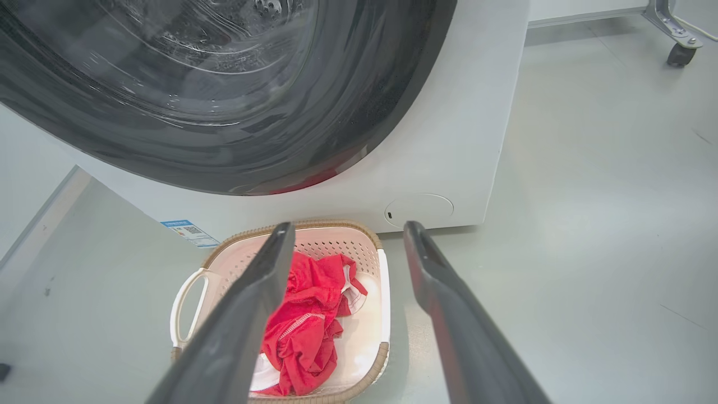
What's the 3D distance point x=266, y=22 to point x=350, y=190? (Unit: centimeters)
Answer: About 24.0 cm.
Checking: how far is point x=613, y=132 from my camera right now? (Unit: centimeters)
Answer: 57.2 cm from the camera.
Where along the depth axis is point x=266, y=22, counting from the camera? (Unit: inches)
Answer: Maybe 10.4 in.
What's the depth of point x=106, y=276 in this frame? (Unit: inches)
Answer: I'd estimate 28.0 in.
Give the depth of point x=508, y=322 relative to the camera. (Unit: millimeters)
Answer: About 428 mm from the camera.
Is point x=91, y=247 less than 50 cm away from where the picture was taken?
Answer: nope
